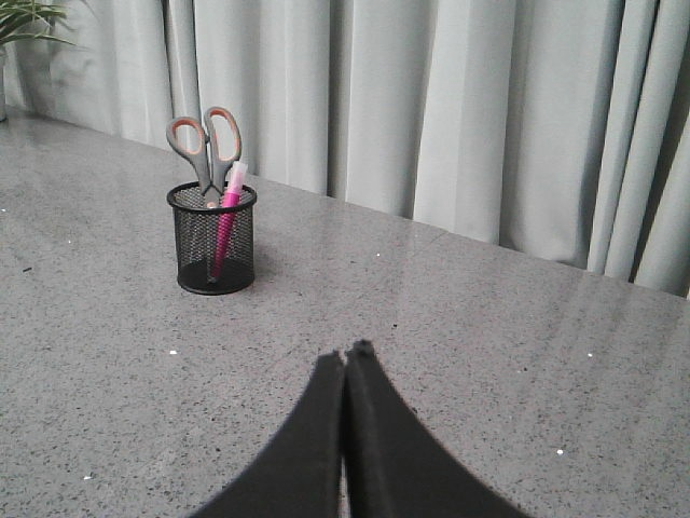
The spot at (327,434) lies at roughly 7.9 cm from the camera.
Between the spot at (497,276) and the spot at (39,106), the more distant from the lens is the spot at (39,106).
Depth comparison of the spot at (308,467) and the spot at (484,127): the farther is the spot at (484,127).
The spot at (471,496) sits 6.3 cm from the camera.
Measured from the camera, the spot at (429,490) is 6.5 cm away.
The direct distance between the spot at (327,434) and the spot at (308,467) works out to 0.9 cm.
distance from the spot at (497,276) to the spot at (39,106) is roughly 108.7 cm
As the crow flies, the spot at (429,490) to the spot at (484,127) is 66.9 cm.
